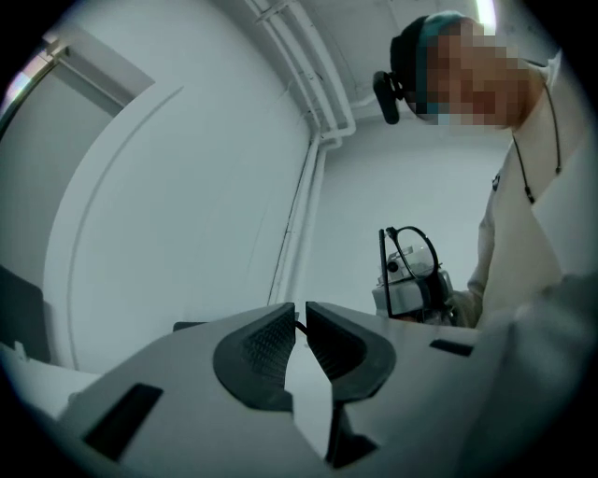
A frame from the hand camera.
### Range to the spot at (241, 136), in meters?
0.662 m

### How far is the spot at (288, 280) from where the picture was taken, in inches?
37.5 in

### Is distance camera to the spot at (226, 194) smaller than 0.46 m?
No

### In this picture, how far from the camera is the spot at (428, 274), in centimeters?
15.7 cm

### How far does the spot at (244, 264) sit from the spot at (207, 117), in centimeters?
77.7 cm

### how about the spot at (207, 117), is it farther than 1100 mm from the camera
No

